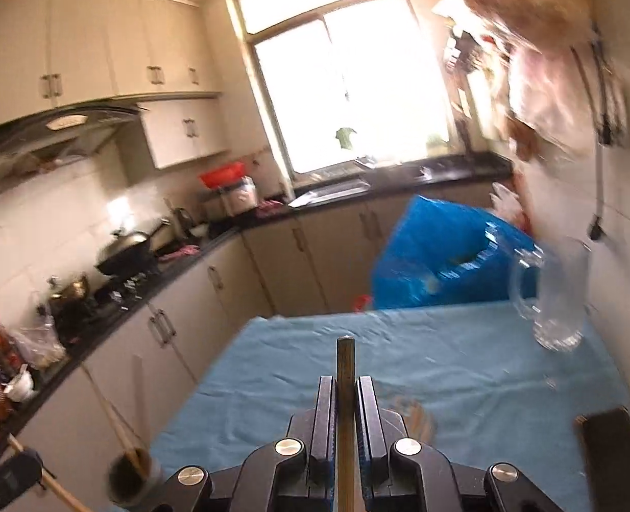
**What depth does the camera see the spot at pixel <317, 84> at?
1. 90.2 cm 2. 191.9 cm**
2.

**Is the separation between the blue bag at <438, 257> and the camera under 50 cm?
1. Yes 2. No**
2.

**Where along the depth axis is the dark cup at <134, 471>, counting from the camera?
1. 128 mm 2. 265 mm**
2.

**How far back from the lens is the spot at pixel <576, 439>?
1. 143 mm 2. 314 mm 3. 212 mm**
3.

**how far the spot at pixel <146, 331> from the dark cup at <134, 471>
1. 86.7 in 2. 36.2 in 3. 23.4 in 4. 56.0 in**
2.

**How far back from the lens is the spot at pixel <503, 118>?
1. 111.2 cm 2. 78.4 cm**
2.

